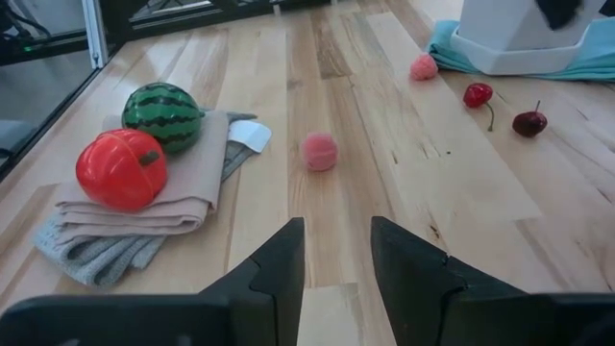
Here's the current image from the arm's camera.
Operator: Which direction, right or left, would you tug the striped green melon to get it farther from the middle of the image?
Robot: left
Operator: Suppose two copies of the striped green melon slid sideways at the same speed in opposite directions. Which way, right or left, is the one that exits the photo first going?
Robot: left
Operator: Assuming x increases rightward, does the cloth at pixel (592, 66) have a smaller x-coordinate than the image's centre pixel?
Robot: no
